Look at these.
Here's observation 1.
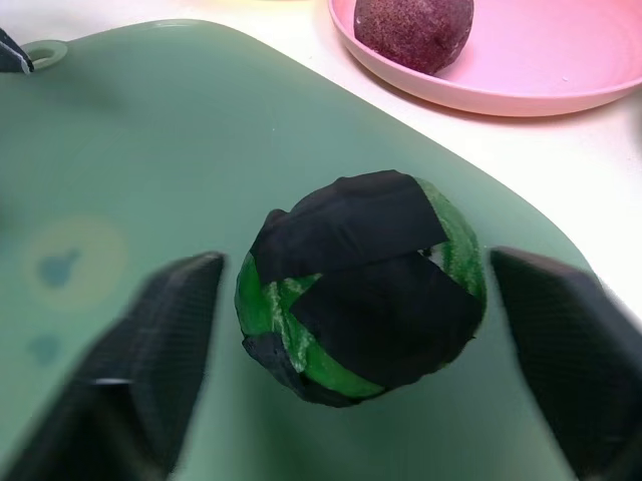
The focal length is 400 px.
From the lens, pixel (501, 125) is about 200 mm away.
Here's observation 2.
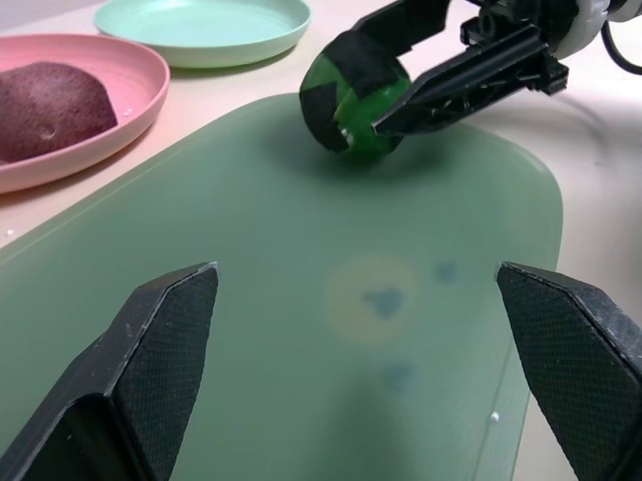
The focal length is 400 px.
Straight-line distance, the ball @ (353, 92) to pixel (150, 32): 290 mm.
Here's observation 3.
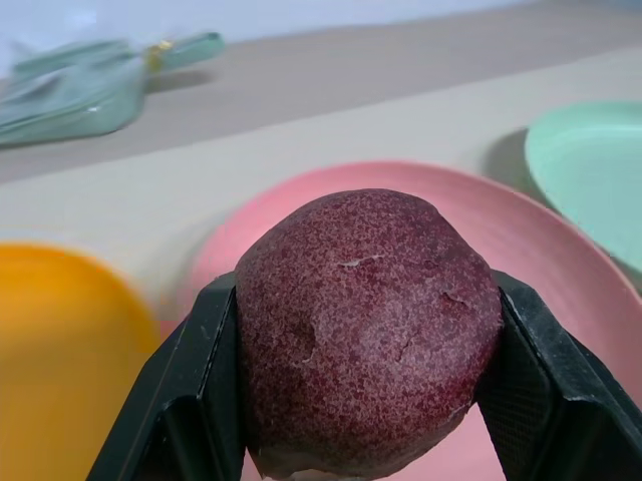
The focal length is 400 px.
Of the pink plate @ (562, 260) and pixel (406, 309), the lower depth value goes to pixel (406, 309).
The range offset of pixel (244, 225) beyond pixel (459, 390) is 144 mm.
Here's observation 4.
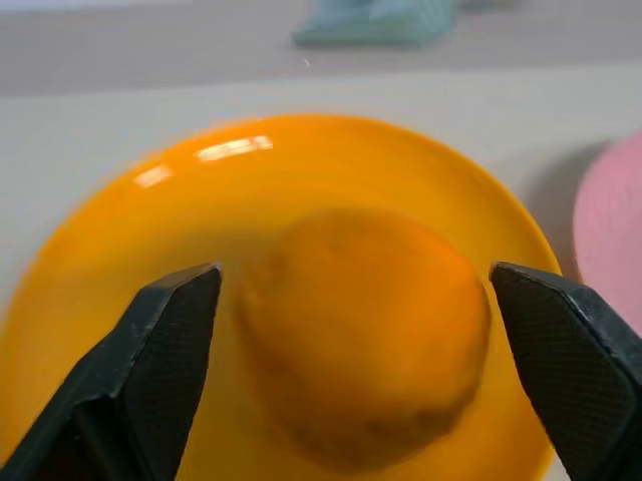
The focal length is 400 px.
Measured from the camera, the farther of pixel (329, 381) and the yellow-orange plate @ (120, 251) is the yellow-orange plate @ (120, 251).
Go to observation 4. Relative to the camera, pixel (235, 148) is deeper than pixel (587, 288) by 144 mm.
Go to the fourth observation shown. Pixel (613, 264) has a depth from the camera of 155 mm.
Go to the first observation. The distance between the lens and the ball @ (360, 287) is 77 mm.
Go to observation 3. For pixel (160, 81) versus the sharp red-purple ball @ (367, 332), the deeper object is pixel (160, 81).
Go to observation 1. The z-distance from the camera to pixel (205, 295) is 86 mm.
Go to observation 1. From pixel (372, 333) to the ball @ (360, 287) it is 9 mm.
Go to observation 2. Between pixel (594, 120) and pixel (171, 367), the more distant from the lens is pixel (594, 120).
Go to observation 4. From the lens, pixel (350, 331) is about 83 mm away.
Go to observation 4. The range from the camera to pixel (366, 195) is 199 mm.
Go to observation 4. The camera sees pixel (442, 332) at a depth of 86 mm.
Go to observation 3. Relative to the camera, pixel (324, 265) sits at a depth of 72 mm.
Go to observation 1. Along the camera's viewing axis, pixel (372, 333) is 77 mm out.
